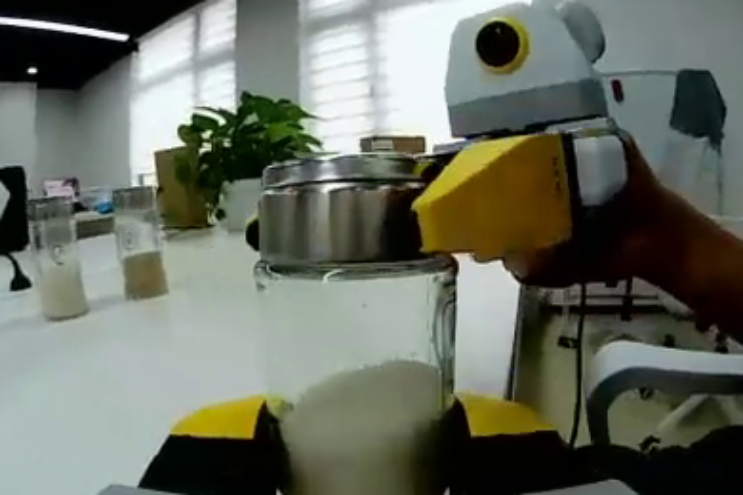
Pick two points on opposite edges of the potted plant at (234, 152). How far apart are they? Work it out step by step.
Physical size ≈ 31.9 cm
Endpoints: (197, 192), (285, 99)
Size in the image = √((285 − 197)² + (192 − 99)²) = 128 px
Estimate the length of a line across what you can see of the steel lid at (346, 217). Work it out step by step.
Physical size ≈ 2.2 cm
Endpoints: (346, 155), (346, 265)
Size in the image = 265 − 155 = 110 px
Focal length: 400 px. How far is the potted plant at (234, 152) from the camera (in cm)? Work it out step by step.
Distance from the camera = focal length × physical size ÷ size in the image = 400 × 31.9 ÷ 128 = 99.7 cm
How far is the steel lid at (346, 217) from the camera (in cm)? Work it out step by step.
Distance from the camera = focal length × physical size ÷ size in the image = 400 × 2.2 ÷ 110 = 8.0 cm
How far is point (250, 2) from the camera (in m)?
2.819
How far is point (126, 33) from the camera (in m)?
3.225
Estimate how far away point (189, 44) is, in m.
3.235
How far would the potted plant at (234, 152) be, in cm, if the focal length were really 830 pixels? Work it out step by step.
Distance from the camera = focal length × physical size ÷ size in the image = 830 × 31.9 ÷ 128 = 206.9 cm
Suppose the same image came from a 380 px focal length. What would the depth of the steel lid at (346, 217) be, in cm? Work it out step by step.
Distance from the camera = focal length × physical size ÷ size in the image = 380 × 2.2 ÷ 110 = 7.6 cm
